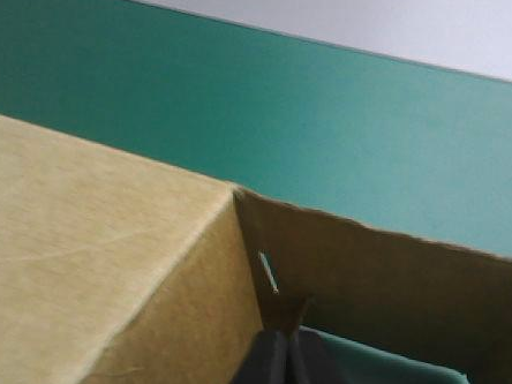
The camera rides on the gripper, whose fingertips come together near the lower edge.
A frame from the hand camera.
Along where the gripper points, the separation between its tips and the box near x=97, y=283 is 3.4 centimetres.
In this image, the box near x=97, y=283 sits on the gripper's left.
